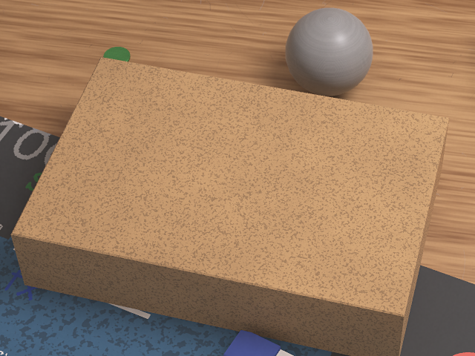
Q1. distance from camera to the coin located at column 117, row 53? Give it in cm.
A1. 82.9 cm

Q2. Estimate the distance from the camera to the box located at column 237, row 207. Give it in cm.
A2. 67.5 cm

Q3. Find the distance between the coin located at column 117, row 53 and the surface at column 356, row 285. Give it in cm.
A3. 27.8 cm

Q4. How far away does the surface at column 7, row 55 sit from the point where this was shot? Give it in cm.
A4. 83.4 cm

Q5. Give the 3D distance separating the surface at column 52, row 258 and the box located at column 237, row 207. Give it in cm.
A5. 10.7 cm

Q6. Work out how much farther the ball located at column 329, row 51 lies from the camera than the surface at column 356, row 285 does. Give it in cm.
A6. 12.0 cm

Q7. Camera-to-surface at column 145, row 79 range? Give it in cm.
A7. 74.4 cm

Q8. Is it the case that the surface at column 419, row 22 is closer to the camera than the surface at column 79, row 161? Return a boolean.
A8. False

